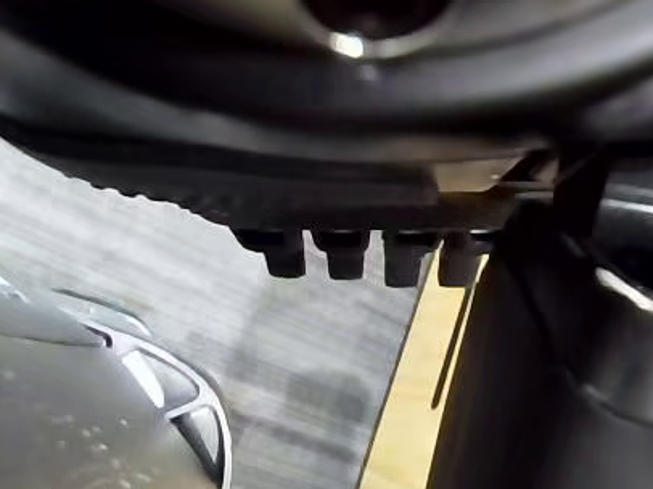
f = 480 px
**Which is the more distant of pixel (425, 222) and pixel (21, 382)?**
That would be pixel (21, 382).

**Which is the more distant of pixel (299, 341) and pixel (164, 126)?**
That would be pixel (299, 341).

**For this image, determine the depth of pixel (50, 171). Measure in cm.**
I'd say 60.9 centimetres.

